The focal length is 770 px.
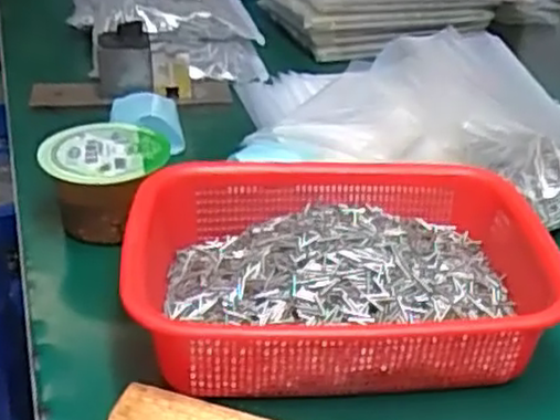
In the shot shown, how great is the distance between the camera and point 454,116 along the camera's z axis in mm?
689

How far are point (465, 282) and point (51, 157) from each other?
336 millimetres

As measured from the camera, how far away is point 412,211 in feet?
2.036

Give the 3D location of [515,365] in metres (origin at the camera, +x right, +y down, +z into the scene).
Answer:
(0.156, 0.102, 0.488)

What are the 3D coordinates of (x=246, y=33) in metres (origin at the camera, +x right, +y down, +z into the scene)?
(-0.036, -0.211, 0.948)

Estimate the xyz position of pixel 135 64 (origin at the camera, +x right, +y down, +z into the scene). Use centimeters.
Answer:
(-14.9, -15.2, 84.0)

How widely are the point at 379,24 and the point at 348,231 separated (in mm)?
538

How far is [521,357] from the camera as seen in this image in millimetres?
485

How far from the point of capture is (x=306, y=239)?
1.812 feet

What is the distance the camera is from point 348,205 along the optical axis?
0.613m

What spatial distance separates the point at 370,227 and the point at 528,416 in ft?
0.579

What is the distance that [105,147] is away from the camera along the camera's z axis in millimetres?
638

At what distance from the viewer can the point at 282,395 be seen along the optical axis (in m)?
0.487

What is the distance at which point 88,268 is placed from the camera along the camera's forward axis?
24.13 inches

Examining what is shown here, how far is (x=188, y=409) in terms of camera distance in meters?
0.450
